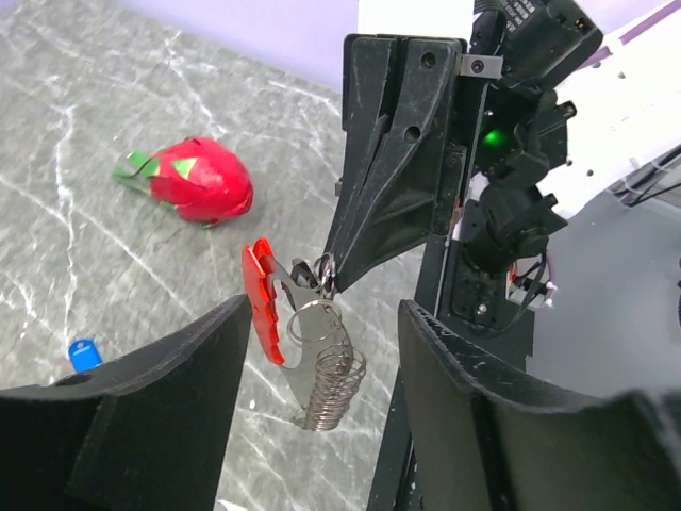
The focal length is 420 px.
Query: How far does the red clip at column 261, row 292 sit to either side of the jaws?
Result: 3.5 cm left
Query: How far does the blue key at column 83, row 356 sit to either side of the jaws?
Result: 23.6 cm left
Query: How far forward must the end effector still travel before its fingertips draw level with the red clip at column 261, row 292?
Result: Approx. 4.3 cm
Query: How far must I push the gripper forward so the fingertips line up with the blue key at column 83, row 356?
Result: Approx. 9.2 cm
